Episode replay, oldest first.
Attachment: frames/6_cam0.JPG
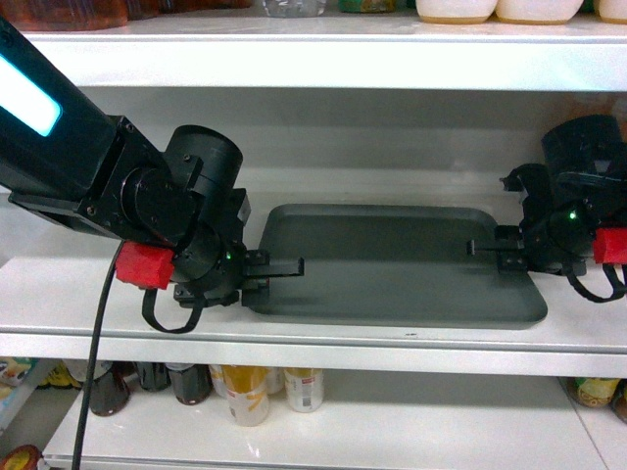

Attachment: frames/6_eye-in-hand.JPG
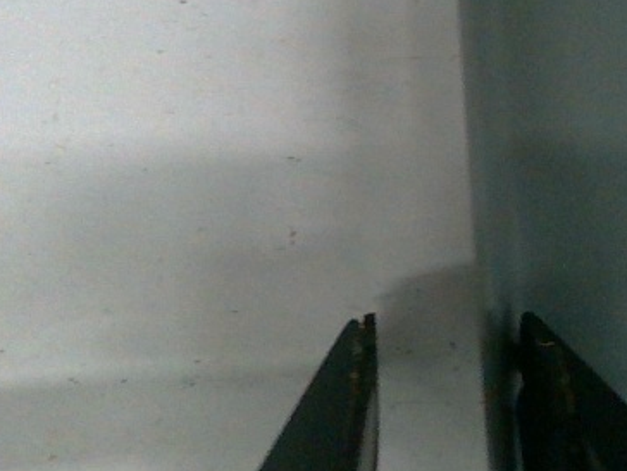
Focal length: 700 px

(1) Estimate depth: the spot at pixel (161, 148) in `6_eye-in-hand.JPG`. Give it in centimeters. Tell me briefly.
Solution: The depth at the spot at pixel (161, 148) in `6_eye-in-hand.JPG` is 11.1cm.
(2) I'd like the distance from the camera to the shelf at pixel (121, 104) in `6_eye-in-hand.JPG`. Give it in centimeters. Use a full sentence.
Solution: The shelf at pixel (121, 104) in `6_eye-in-hand.JPG` appears at a camera distance of 11.2cm.
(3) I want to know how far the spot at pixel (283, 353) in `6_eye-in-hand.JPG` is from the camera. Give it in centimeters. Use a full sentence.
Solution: The spot at pixel (283, 353) in `6_eye-in-hand.JPG` is at a depth of 10.8cm.
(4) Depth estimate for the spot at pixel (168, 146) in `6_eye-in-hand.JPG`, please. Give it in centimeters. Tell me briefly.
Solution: The spot at pixel (168, 146) in `6_eye-in-hand.JPG` sits 11.1cm from the camera.
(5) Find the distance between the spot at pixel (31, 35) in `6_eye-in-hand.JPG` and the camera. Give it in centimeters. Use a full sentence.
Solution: The spot at pixel (31, 35) in `6_eye-in-hand.JPG` lies at roughly 11.2cm from the camera.
